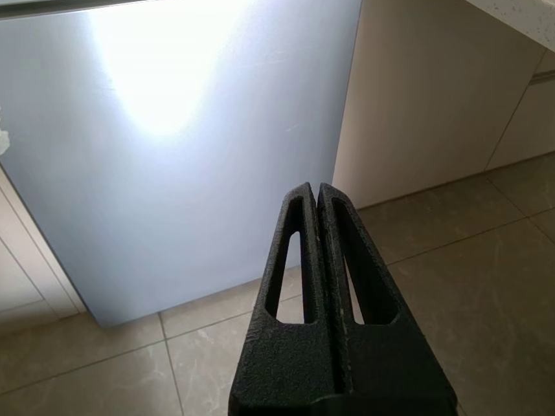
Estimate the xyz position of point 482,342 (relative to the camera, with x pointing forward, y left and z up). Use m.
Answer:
(1.134, -0.547, -0.360)

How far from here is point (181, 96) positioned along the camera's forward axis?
70.4 centimetres

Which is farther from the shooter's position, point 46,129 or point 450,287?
point 450,287

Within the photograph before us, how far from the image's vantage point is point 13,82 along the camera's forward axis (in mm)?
591

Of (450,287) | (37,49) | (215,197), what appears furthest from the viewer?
(450,287)

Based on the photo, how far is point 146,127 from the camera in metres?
0.718

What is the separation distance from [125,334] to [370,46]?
2.969 feet

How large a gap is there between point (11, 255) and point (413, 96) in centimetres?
97.8

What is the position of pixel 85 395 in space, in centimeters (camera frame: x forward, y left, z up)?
(99.4, 45.1, -43.9)

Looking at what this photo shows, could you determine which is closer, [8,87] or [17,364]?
[8,87]

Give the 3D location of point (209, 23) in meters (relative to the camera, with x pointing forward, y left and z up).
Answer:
(0.638, 0.103, 0.278)

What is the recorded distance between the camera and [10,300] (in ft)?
3.280

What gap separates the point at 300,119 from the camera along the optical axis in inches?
33.03

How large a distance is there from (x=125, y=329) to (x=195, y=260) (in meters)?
0.288

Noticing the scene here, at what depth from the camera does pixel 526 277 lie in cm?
127.8

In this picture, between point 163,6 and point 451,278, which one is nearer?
point 163,6

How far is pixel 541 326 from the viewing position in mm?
1183

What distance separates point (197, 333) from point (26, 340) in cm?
42.9

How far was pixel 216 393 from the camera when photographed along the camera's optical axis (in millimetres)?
1005

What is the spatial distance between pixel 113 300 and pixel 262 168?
0.483 metres

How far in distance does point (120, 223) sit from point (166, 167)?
15.7 cm

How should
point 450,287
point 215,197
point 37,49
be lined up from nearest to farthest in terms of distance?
point 37,49, point 215,197, point 450,287

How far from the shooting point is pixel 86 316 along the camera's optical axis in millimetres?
1123
